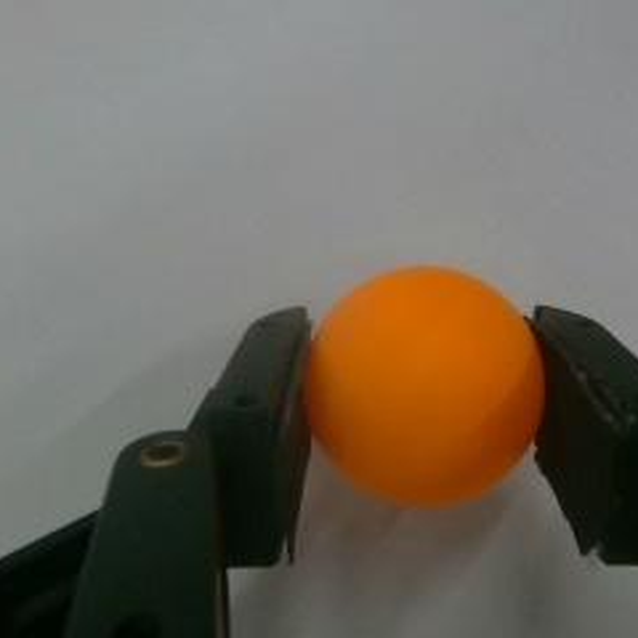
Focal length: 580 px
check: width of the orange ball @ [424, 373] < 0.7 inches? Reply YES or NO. NO
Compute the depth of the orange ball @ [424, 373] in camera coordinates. about 7.0 centimetres
